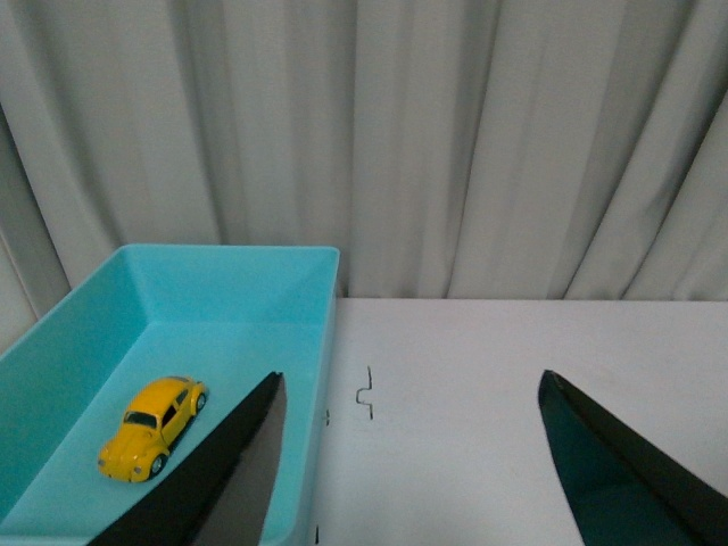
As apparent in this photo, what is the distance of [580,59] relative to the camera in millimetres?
417

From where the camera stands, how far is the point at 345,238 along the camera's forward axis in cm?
55.7

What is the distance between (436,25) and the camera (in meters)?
0.41

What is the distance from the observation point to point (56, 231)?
53.7 centimetres

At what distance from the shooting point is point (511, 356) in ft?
1.65

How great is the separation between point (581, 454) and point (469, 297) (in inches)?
20.48

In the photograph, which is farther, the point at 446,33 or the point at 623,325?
the point at 623,325

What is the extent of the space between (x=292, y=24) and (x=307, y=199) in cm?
17.8

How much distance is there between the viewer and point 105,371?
1.497ft

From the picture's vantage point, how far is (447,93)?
0.45m

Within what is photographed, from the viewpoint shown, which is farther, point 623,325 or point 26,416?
point 623,325

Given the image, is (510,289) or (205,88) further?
(510,289)

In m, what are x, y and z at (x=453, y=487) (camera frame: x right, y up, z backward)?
(0.073, -0.169, -0.367)

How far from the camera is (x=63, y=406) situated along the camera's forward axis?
1.295 ft

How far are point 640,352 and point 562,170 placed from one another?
227 millimetres

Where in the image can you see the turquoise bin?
(228,284)

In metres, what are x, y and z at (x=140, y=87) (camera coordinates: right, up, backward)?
(-0.219, 0.189, -0.441)

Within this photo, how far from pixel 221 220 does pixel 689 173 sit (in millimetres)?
532

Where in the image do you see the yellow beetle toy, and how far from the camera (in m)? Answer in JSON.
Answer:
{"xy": [151, 428], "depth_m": 0.361}
